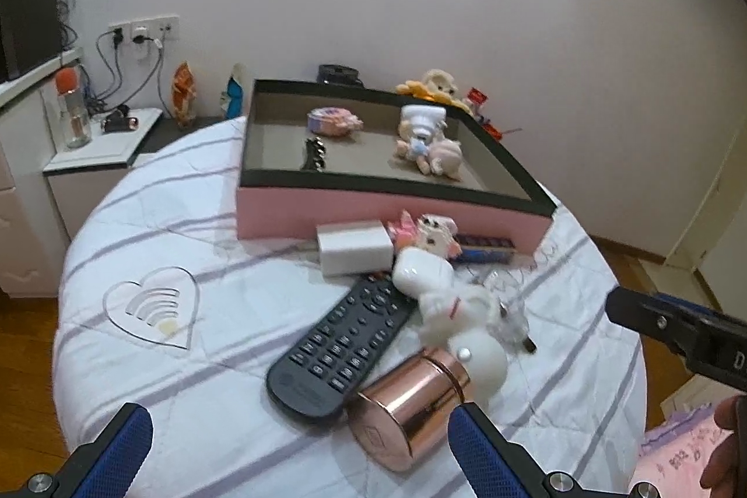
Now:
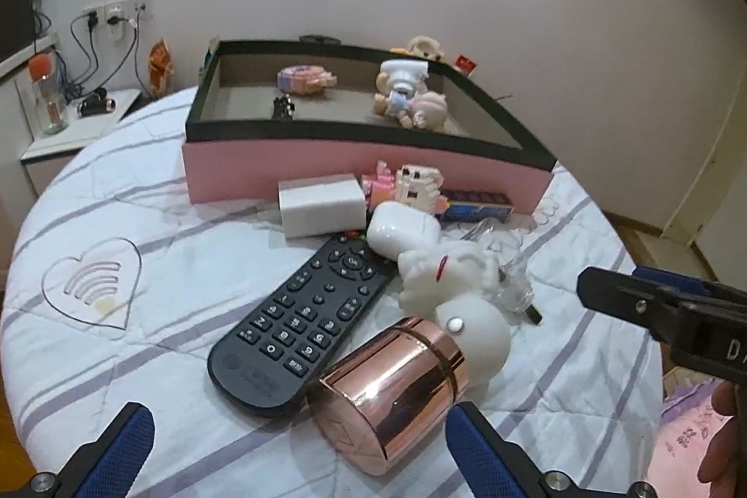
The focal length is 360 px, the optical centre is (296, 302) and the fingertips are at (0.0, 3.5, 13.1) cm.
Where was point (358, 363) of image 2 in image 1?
[388, 382]
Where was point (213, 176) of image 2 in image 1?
[260, 217]
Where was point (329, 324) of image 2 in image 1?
[362, 351]
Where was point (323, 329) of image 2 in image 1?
[358, 355]
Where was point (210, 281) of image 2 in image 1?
[261, 310]
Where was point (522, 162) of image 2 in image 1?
[526, 210]
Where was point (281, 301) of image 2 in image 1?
[324, 330]
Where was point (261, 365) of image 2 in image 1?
[310, 383]
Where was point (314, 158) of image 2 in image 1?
[348, 206]
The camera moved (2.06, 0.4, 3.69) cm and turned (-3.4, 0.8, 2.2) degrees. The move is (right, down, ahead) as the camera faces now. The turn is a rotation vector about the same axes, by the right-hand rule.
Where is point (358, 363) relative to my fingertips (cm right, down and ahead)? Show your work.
Same point in image 1: (388, 382)
Lens distortion: too large to triangulate
Estimated depth ≈ 13.0 cm
Right of the camera = (x − centre x) × depth ÷ focal length = (358 − 296) × 13.0 ÷ 360 = 2.2 cm
Down from the camera = (y − centre y) × depth ÷ focal length = (363 − 302) × 13.0 ÷ 360 = 2.2 cm
Offset = (right, down, depth) − fingertips = (2.2, 2.2, 13.0) − (0.0, 3.5, 13.1) = (2.2, -1.3, -0.1) cm
If I closed now, would that point be between the fingertips? maybe
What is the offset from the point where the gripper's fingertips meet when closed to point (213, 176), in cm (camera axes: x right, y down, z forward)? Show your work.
Same point in image 1: (260, 217)
Lens distortion: too large to triangulate
Estimated depth ≈ 21.4 cm
Right of the camera ≈ -5.3 cm
Down from the camera ≈ -8.0 cm
Offset = (right, down, depth) − fingertips = (-5.3, -8.0, 21.4) − (0.0, 3.5, 13.1) = (-5.3, -11.5, 8.3) cm
If I closed now, would that point be between the fingertips? no
